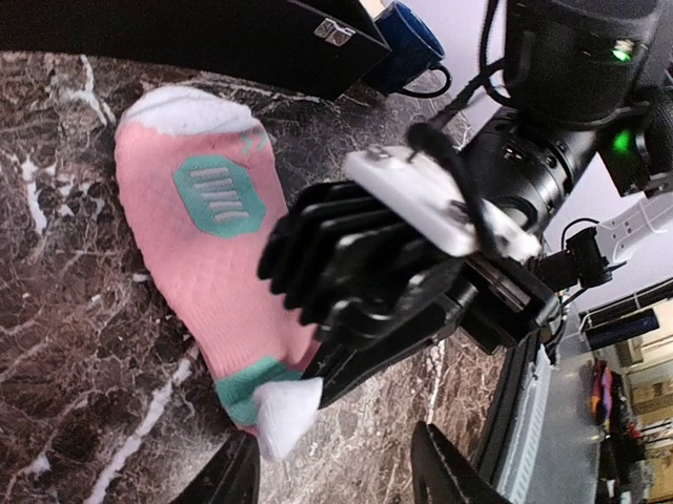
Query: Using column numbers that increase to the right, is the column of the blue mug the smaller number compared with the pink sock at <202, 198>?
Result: no
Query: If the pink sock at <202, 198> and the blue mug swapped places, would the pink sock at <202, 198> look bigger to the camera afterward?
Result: no
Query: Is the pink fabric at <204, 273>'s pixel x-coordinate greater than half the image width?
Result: no
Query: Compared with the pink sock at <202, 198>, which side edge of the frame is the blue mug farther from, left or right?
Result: left
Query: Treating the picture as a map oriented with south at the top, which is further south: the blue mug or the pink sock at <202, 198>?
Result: the blue mug
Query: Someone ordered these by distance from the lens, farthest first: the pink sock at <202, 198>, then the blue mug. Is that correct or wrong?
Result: wrong
